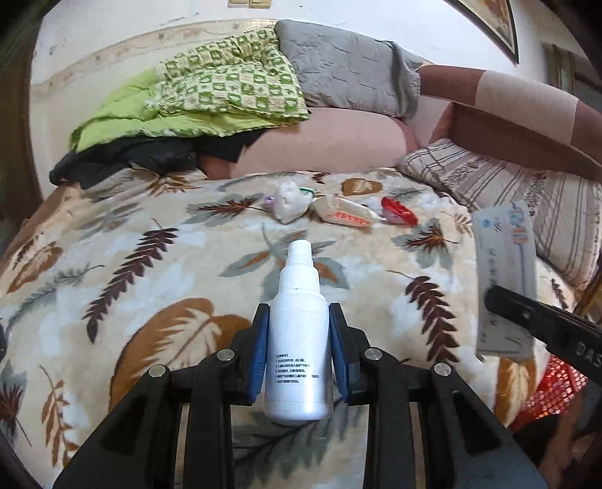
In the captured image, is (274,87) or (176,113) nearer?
(176,113)

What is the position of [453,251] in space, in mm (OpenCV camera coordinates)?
(269, 2, 339)

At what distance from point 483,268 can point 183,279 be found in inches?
11.68

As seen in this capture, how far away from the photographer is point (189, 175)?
534 millimetres

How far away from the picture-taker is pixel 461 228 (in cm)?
41.1

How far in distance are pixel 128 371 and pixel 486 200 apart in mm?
790

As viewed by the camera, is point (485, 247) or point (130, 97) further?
point (130, 97)

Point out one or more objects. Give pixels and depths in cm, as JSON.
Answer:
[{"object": "leaf-patterned blanket", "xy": [124, 263], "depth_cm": 24.8}, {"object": "white spray bottle", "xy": [299, 339], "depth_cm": 9.2}, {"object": "red wrapper", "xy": [399, 214], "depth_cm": 38.7}, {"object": "crumpled white tissue wad", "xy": [288, 205], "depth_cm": 34.7}]

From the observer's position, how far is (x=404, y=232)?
1.272 feet

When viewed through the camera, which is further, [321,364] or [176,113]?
[176,113]

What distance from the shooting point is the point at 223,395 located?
6.0 centimetres

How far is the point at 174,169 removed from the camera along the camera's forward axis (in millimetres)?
494

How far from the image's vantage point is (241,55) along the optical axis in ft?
1.89

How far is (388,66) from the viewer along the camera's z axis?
663mm

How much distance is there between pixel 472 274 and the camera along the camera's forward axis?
0.29 meters

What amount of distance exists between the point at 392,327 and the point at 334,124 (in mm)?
650

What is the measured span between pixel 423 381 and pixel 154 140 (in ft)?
2.09

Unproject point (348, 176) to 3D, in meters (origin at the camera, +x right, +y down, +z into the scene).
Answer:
(0.140, -0.214, 0.632)
